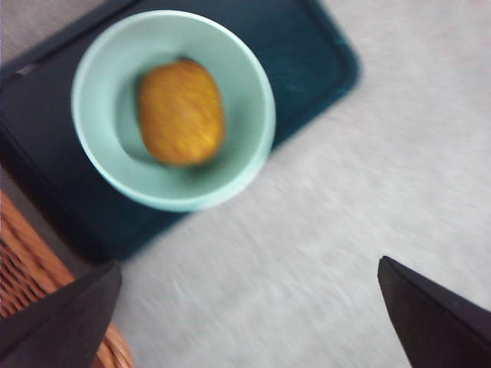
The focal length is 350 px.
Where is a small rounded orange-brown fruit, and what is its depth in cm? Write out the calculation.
Position in the image: (181, 113)
Edge pixels: (170, 63), (191, 165)
Size in pixels = √((191 − 170)² + (165 − 63)²) = 104 px
Actual size ≈ 7.3 cm
Distance from the camera = focal length × actual size / size in pixels = 350 × 7.3 / 104 = 24.6 cm
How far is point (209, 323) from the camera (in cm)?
27.7
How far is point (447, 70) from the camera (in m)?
0.32
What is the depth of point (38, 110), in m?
0.26
